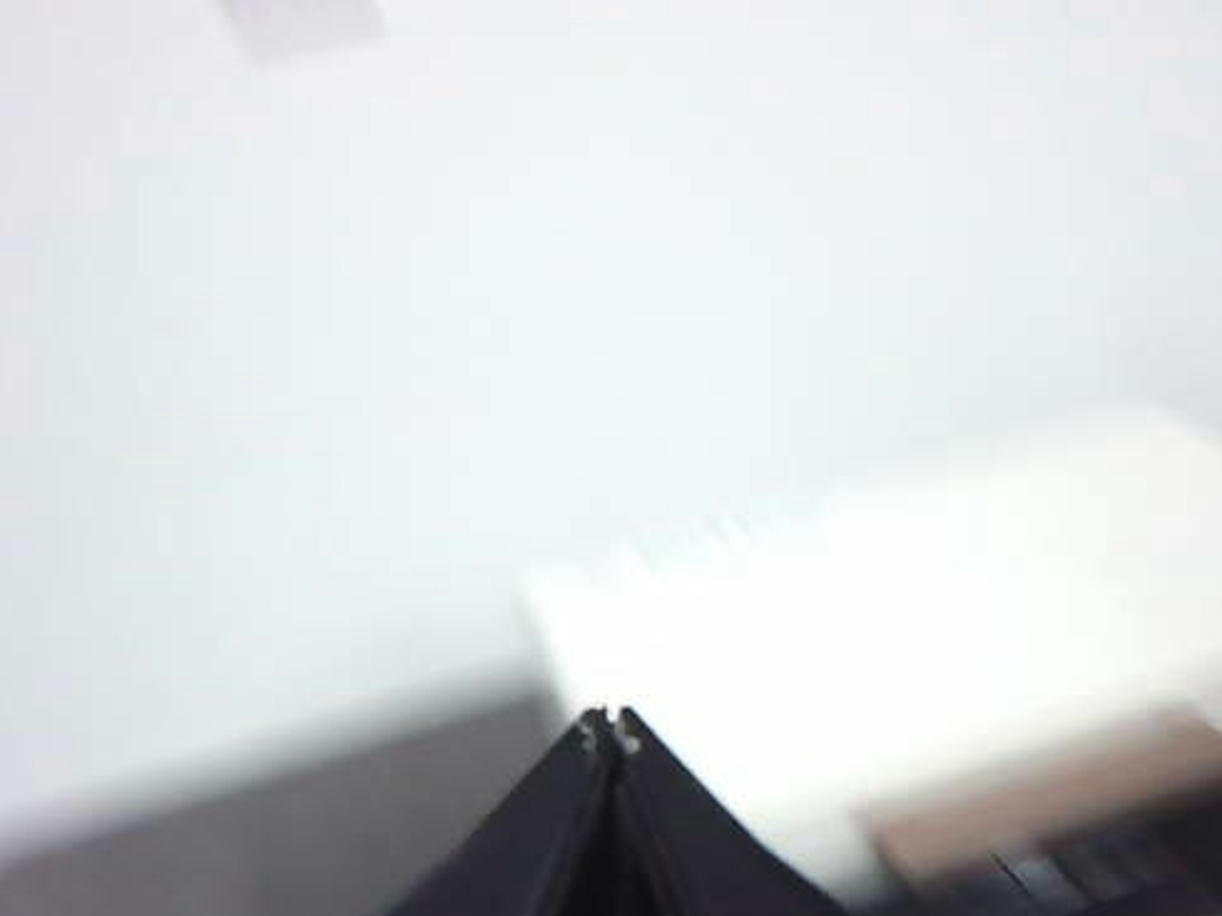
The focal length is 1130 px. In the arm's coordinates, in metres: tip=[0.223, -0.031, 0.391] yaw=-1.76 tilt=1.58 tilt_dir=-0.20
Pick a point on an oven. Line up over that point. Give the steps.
Oven: pixel (964, 665)
Where the gripper would land: below the image
Gap right in the image ~ 0.112 m
Gap up in the image ~ 0.292 m
Image right, in the arm's axes = (cos(yaw), sin(yaw)) = (cos(-1.76), sin(-1.76)) = (-0.188, -0.982)
Image up, in the arm's axes = (-sin(yaw), cos(yaw)) = (0.982, -0.188)
Move = gap right * image right + gap up * image up = 0.112 * (-0.188, -0.982) + 0.292 * (0.982, -0.188) = (0.266, -0.165) m
Target = tip + move = (0.223, -0.031) + (0.266, -0.165) = (0.489, -0.196) m
Distance to move = sqrt(0.266**2 + (-0.165)**2) = 0.313 m
Lined up already (within 0.02 m)? 0.313 >= 0.02, so no
